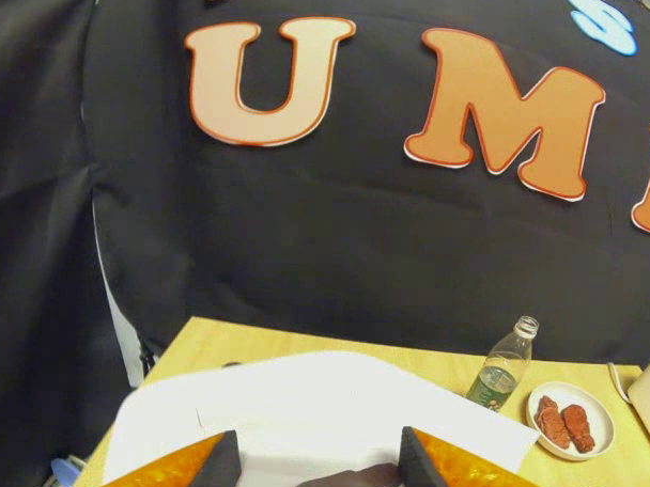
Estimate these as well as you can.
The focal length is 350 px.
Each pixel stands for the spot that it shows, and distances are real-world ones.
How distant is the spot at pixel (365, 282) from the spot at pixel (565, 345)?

about 51.1 cm

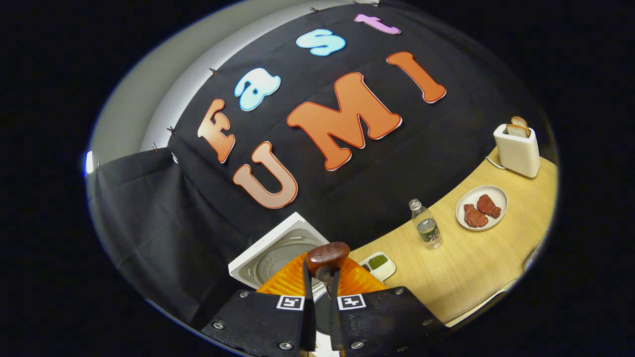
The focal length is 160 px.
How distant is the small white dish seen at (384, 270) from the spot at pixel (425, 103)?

about 73.5 cm

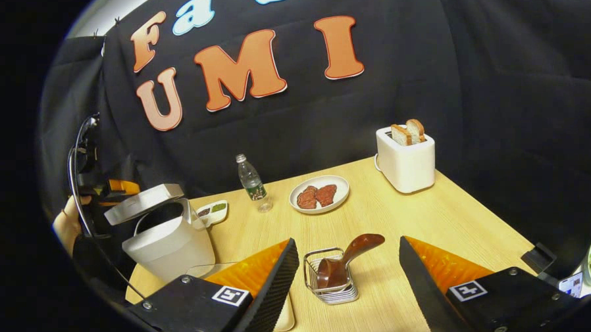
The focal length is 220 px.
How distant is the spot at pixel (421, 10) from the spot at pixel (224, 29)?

about 86.1 cm

